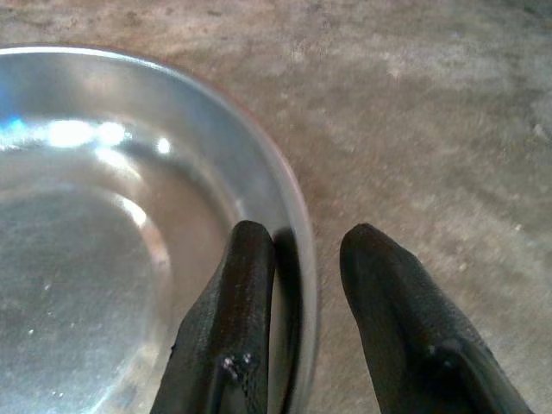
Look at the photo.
Q: For the log: distance between the spot at column 494, row 33 and the spot at column 288, row 236?
(A) 9 cm
(B) 21 cm
A: (B)
Q: Tell me the distance from the viewpoint to the spot at column 531, row 310.
(A) 12 cm
(B) 4 cm
(C) 7 cm
A: (A)
Q: Along the viewing direction, how far away is the spot at column 494, row 33?
(A) 21 cm
(B) 13 cm
A: (A)
Q: What distance is there between the spot at column 531, row 310 and the spot at column 87, row 72?
(A) 36 cm
(B) 19 cm
A: (B)
Q: am i right that the spot at column 466, row 233 is further from camera than the spot at column 288, row 236
(A) No
(B) Yes
A: (B)
Q: What depth does the camera see the spot at column 87, row 72 at?
(A) 14 cm
(B) 10 cm
A: (A)
Q: What's the 3D distance the spot at column 80, row 219 to the spot at column 412, row 205?
(A) 13 cm
(B) 61 cm
(C) 28 cm
A: (A)
Q: Report the depth value at the spot at column 412, row 205.
(A) 14 cm
(B) 9 cm
A: (A)
